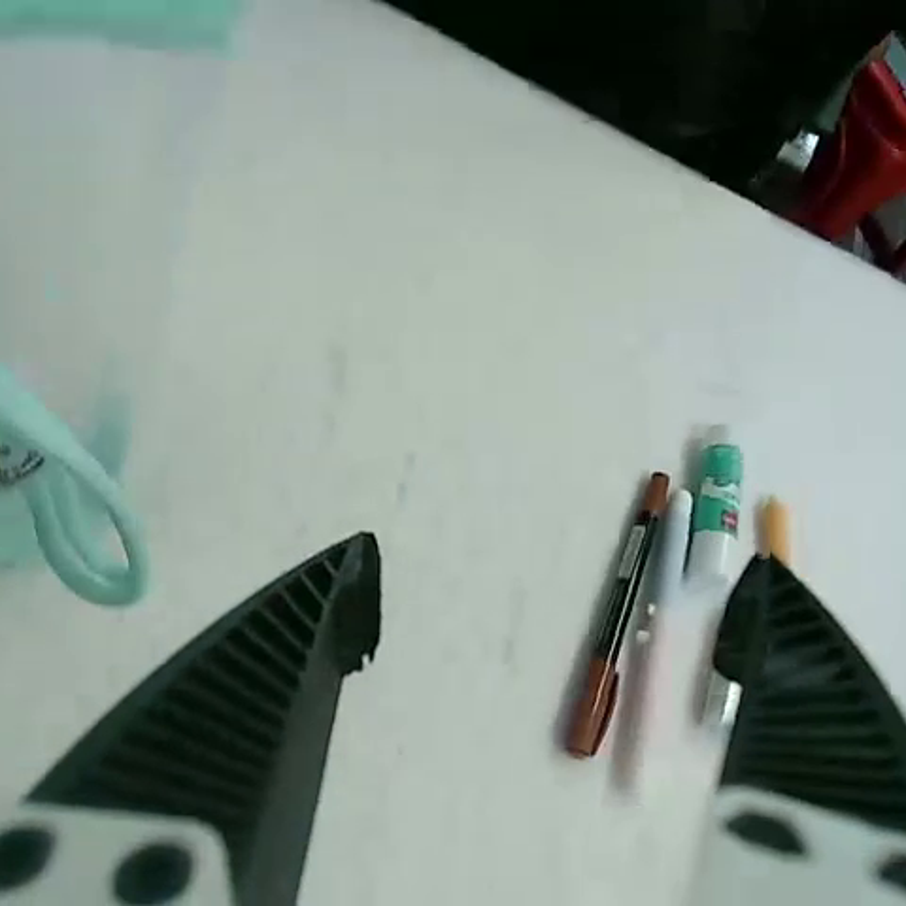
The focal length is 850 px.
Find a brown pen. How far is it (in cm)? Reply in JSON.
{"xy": [591, 718], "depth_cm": 34.8}
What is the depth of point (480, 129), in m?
0.46
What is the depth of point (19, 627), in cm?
31.4
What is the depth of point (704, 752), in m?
0.36
